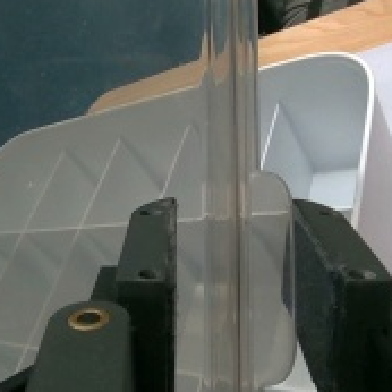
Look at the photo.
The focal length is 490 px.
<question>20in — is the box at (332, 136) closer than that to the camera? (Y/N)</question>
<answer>Y.</answer>
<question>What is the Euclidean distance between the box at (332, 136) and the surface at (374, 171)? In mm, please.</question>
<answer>About 74mm apart.</answer>
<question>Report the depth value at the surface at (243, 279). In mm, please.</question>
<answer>Depth: 88mm.</answer>
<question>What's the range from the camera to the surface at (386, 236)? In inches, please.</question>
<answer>8.8in.</answer>
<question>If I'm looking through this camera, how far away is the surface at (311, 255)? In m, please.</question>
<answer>I'd estimate 0.084m.</answer>
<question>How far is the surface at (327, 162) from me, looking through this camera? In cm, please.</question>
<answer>Looks like 29.4cm.</answer>
